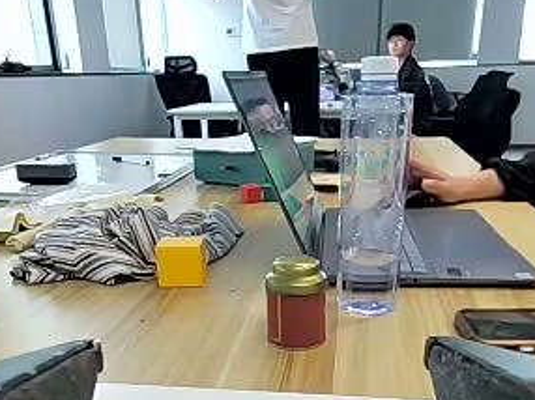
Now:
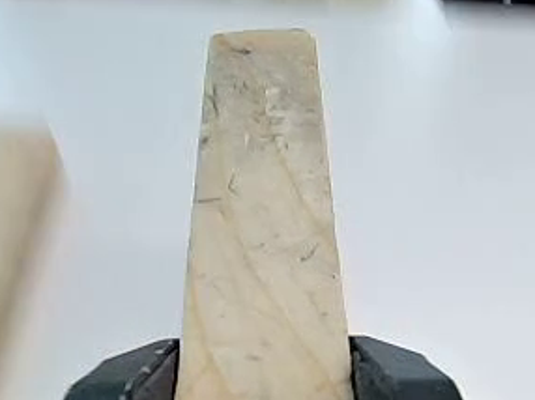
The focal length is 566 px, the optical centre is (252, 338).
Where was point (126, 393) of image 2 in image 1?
on the gripper
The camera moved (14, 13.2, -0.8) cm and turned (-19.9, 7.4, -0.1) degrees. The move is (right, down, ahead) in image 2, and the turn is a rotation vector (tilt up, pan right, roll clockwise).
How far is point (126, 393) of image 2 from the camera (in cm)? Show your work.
Match in image 1: it moves with the camera, so can't triangulate
Depth ~ 7.0 cm
